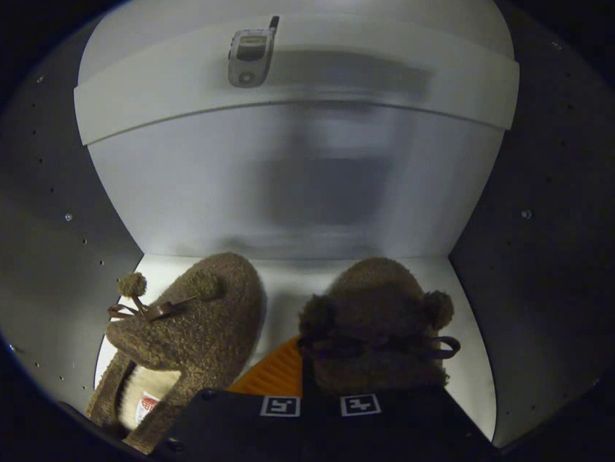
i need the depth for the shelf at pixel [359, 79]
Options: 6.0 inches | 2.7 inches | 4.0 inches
4.0 inches
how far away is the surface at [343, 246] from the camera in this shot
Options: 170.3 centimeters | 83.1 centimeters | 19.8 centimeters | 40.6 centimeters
19.8 centimeters
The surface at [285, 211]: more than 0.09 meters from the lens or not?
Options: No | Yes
Yes
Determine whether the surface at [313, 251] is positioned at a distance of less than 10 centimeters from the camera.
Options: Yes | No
No
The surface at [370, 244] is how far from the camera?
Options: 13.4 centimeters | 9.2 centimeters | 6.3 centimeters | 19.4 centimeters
19.4 centimeters
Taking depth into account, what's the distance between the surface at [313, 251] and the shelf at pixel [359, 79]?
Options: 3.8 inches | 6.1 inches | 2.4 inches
6.1 inches
